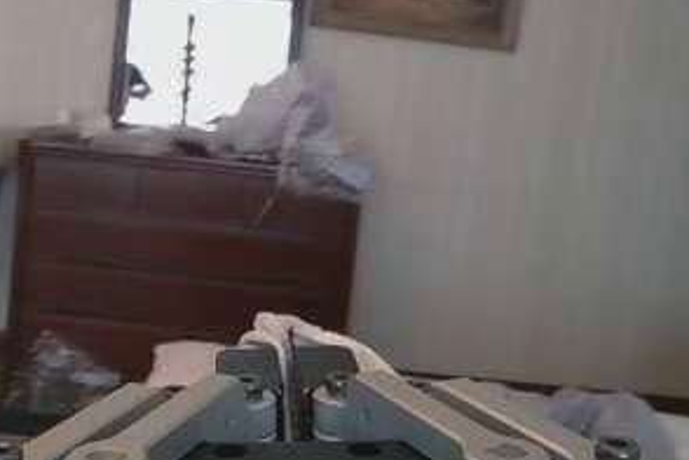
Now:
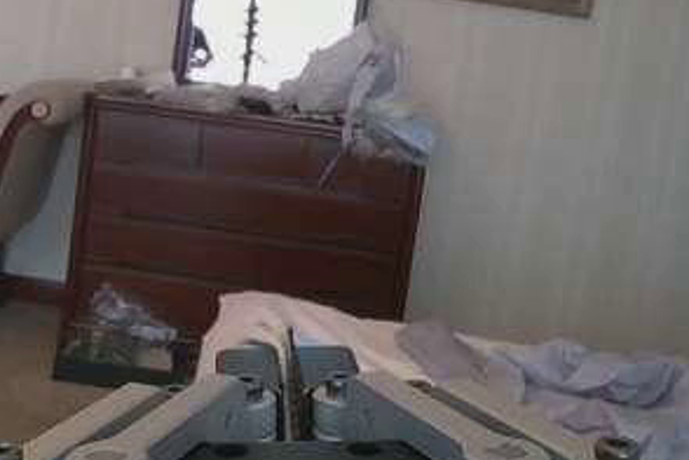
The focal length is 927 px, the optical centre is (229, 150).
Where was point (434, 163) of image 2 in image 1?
[369, 199]
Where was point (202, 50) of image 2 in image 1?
[139, 85]
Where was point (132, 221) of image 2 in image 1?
[71, 268]
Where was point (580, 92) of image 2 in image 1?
[508, 124]
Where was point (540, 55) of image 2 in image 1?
[468, 89]
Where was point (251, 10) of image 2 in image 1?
[189, 47]
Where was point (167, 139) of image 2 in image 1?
[104, 184]
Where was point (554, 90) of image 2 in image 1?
[483, 123]
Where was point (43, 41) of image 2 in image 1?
out of view
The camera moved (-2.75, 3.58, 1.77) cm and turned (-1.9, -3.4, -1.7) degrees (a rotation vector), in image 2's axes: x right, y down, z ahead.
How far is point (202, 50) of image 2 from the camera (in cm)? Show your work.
Same point in image 1: (139, 85)
Lens distortion: small
Without the rotation = (139, 85) rotated by (1.9, 3.4, 1.7) degrees = (197, 53)
Shift in x = 197 - 202 = -5 px, too small to triangulate
Depth by eye ≈ 348.6 cm
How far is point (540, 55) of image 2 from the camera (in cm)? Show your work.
Same point in image 1: (468, 89)
Lens distortion: small
Without the rotation = (468, 89) rotated by (1.9, 3.4, 1.7) degrees = (531, 65)
Shift in y = 65 - 55 = 10 px
Pixels from centre = 65 - 150 = -85 px
Depth = (focal length · move down - pixels from centre · move ahead) / shift = (927 · 3.58 - (-85) · 1.77) / 10 = (3318.66 - (-150.45)) / 10 = 3469.11 / 10 = 346.9 cm
